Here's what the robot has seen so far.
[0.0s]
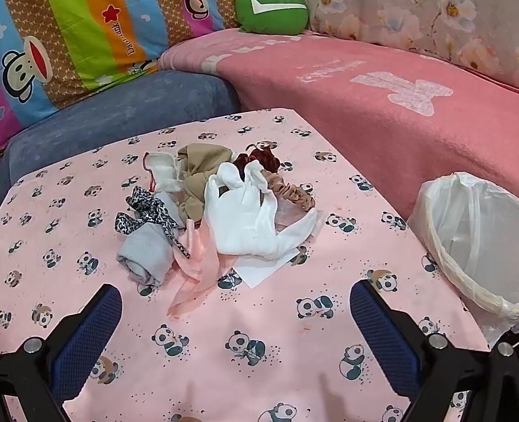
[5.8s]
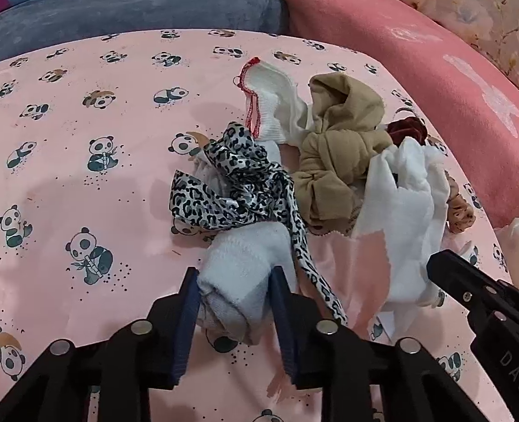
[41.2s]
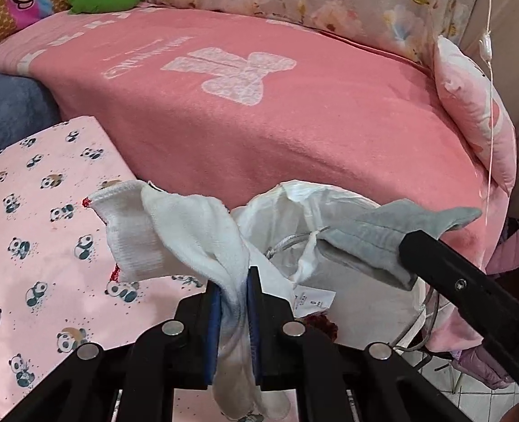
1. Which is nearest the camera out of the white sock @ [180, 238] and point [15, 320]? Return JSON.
{"estimate": "white sock @ [180, 238]"}
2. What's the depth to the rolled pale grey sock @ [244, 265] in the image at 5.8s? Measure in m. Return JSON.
{"estimate_m": 0.11}
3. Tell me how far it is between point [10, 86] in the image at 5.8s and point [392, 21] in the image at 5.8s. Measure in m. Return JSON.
{"estimate_m": 0.67}
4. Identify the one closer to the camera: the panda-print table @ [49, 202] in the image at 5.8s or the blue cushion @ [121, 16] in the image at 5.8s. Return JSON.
{"estimate": "panda-print table"}
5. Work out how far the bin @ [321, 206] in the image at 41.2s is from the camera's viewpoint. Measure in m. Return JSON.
{"estimate_m": 0.38}
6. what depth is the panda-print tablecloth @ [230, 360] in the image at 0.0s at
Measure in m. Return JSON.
{"estimate_m": 0.21}
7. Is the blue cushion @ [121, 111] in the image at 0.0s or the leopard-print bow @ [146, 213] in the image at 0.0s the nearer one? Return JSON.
{"estimate": "leopard-print bow"}
